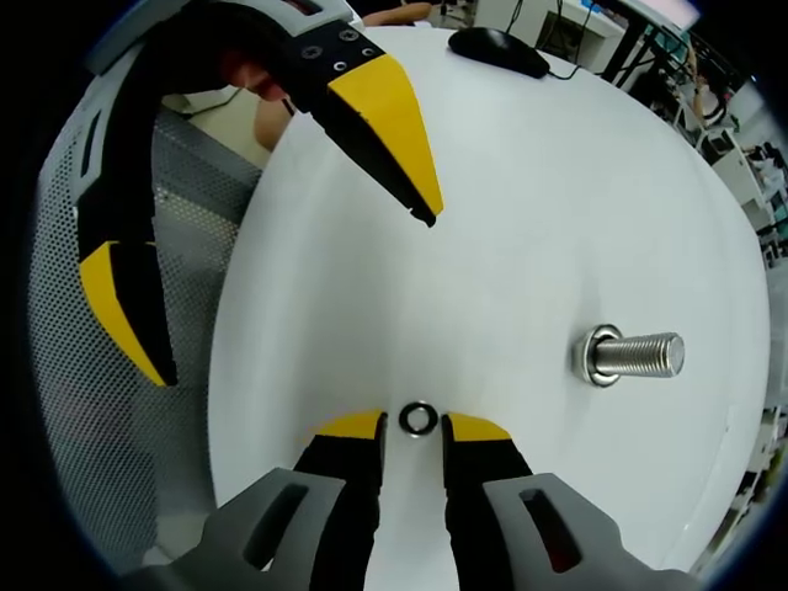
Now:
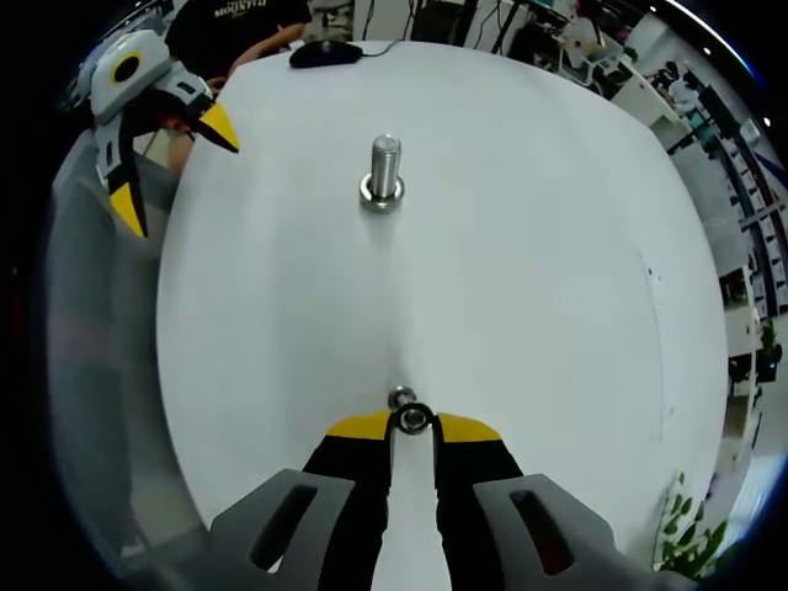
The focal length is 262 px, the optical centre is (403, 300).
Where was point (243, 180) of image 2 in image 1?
[383, 235]
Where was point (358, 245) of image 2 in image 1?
[549, 424]
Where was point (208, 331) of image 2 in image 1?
hidden
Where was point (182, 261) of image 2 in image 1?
[255, 349]
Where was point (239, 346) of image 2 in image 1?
hidden
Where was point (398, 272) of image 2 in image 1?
[573, 461]
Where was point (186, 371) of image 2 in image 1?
hidden
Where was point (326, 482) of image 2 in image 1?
on the gripper
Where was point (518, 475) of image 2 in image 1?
on the gripper
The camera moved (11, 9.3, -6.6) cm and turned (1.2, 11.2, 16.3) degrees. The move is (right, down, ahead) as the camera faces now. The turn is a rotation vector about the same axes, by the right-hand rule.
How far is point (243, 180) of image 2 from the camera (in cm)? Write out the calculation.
Same point in image 1: (383, 235)
Lens distortion: too large to triangulate
Estimated depth ~ 20.1 cm
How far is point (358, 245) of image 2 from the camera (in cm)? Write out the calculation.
Same point in image 1: (549, 424)
Lens distortion: too large to triangulate
Estimated depth ~ 19.9 cm
